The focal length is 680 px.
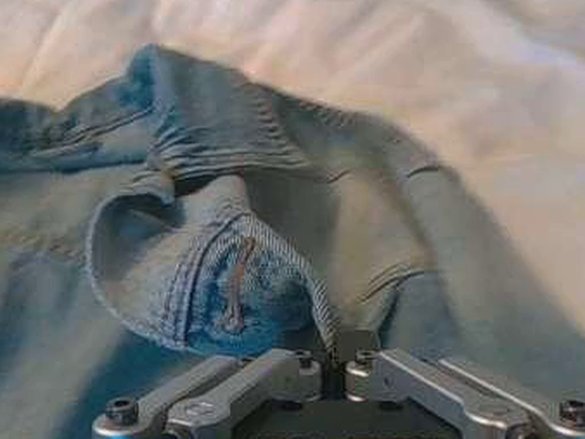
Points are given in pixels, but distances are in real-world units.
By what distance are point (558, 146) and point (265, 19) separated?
27.6cm

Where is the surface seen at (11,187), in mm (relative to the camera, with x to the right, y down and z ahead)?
(-165, -19, 395)

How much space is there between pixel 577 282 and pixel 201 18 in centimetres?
40.6

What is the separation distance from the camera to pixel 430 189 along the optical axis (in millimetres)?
316

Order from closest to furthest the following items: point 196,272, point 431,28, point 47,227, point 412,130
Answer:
point 196,272 < point 47,227 < point 412,130 < point 431,28

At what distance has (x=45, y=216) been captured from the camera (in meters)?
0.371

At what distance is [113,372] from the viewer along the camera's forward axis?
293 millimetres

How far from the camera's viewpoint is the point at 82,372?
0.962 feet

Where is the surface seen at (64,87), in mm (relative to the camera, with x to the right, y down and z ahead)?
(-175, -102, 517)

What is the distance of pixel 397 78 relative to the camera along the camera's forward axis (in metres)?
0.513

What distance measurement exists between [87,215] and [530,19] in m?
0.404

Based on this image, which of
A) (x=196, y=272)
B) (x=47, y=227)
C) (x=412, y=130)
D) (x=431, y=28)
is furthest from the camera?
(x=431, y=28)

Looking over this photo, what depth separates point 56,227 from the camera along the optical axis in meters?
0.363

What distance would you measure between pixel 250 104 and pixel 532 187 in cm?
17.6

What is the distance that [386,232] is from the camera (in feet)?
1.017

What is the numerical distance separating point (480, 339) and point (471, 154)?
20.6 cm

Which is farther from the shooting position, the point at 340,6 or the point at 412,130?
the point at 340,6

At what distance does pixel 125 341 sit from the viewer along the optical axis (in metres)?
0.304

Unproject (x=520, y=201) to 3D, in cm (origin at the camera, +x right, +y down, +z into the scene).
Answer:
(13.3, -1.1, 39.5)

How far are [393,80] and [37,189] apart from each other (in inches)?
10.61

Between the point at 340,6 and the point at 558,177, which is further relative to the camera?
the point at 340,6

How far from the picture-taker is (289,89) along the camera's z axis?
523 millimetres

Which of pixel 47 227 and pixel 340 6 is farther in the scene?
pixel 340 6
